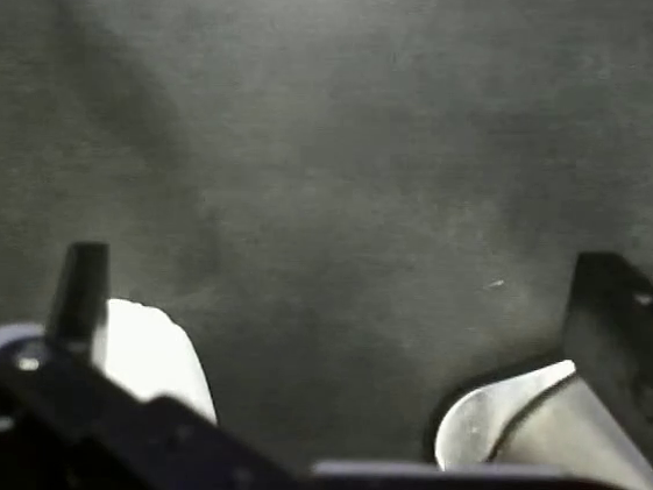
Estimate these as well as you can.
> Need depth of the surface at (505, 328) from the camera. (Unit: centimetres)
43.2 cm
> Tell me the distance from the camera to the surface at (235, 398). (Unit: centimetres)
40.8 cm
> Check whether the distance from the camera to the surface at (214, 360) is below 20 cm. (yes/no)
No
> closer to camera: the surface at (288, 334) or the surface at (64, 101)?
The surface at (64, 101)
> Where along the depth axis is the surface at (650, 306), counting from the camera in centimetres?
14.7 cm
